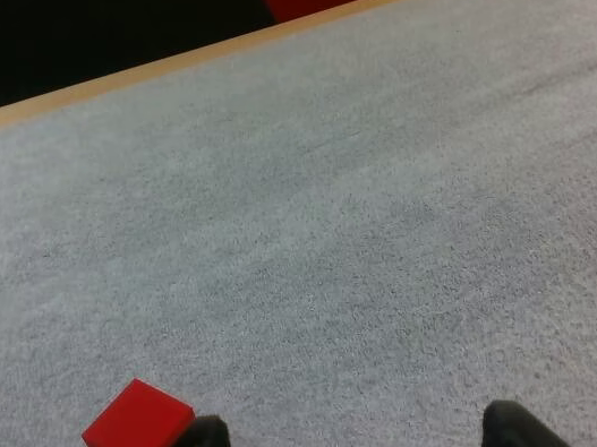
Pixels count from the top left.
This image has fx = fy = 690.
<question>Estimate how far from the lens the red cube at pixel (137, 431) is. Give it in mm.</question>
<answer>337 mm</answer>
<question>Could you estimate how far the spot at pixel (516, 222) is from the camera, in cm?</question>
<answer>47.0 cm</answer>
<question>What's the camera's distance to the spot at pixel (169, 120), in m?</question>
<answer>0.627 m</answer>
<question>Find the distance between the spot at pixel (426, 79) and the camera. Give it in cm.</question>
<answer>62.7 cm</answer>
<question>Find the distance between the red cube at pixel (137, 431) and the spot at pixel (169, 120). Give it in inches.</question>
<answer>13.8 in</answer>
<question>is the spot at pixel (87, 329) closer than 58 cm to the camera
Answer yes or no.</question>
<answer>yes</answer>
